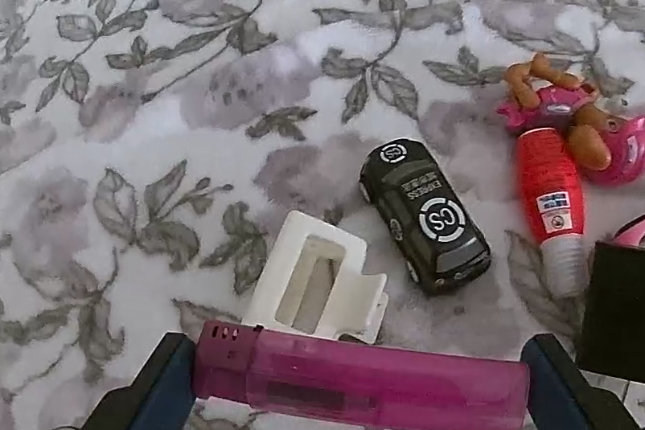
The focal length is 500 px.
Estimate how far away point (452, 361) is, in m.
0.104
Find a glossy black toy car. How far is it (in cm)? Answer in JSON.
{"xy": [427, 221], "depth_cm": 18.9}
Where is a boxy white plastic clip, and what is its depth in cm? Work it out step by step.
Position in the image: (318, 281)
Endpoints: (264, 264), (384, 312)
Span in pixels = sqrt((384 - 264)**2 + (312 - 264)**2) = 129 px
Physical span ~ 4.9 cm
Depth = focal length * physical span / span in pixels = 500 * 4.9 / 129 = 19.0 cm
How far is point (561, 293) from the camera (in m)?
0.193
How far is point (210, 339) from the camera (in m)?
0.108
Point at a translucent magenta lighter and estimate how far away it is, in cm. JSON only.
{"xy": [359, 382], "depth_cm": 10.2}
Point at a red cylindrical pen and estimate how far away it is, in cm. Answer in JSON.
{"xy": [552, 213], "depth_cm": 19.6}
